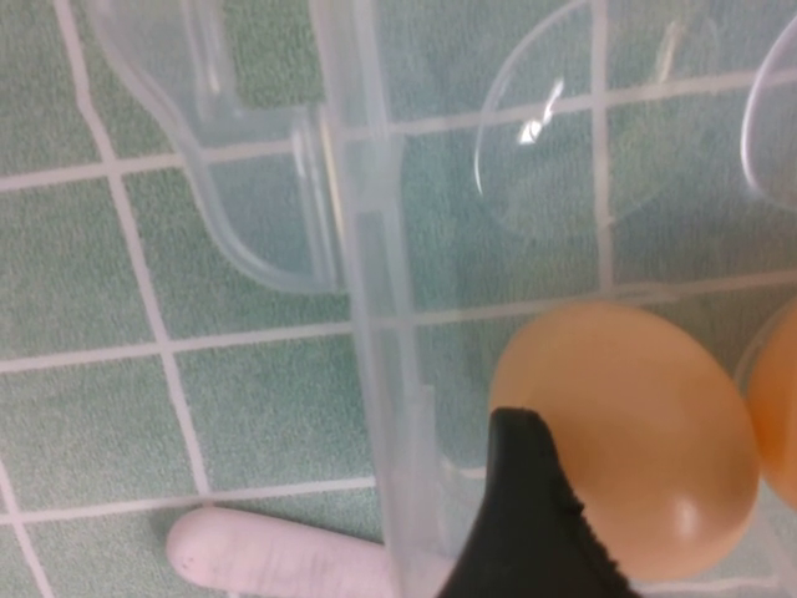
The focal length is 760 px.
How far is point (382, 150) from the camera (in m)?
0.153
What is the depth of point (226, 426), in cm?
18.0
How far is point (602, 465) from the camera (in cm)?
12.2
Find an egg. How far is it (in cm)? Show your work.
Location: (645, 416)
Opposite edges: (547, 314), (733, 546)
Size in the image = sqrt((733 - 547)**2 + (546 - 314)**2) = 297 px
True size ~ 4.9 cm
Depth = focal length * true size / size in the image = 760 * 4.9 / 297 = 12.5 cm
